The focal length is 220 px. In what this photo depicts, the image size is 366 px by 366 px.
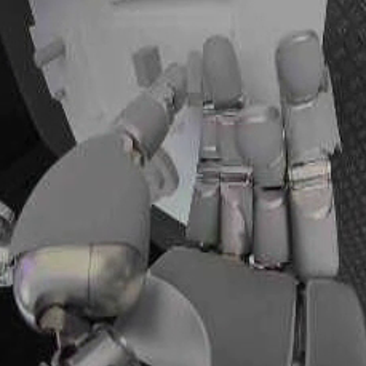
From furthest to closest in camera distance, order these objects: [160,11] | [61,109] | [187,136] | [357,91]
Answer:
[61,109] > [187,136] > [160,11] > [357,91]

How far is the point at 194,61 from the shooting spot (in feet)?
0.394

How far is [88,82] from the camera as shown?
22.0cm

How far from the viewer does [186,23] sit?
11.8cm

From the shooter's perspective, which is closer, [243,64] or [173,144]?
[243,64]

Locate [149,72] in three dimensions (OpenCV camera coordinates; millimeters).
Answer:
(-23, -60, 138)

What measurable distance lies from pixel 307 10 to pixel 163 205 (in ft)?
0.822

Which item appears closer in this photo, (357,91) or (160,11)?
(357,91)

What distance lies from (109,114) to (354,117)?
0.238m

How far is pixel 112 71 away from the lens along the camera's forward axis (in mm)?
189

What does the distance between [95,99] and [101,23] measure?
86 millimetres

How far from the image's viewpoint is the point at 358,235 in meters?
0.148

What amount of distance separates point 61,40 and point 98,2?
75 millimetres

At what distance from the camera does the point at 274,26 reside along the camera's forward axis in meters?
0.098

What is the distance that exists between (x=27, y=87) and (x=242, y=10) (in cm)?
55.6

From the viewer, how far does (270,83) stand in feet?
0.393

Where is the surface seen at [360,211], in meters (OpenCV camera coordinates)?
(0.135, 0.025, 0.135)

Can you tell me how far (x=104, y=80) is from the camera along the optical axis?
8.12 inches

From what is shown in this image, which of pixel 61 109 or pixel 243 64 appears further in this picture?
pixel 61 109

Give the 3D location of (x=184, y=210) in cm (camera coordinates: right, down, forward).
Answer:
(0.2, 2.7, 26.7)

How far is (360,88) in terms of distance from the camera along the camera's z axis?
0.302 ft

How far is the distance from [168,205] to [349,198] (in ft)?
0.689

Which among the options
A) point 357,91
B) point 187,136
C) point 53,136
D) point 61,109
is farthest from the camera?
point 53,136
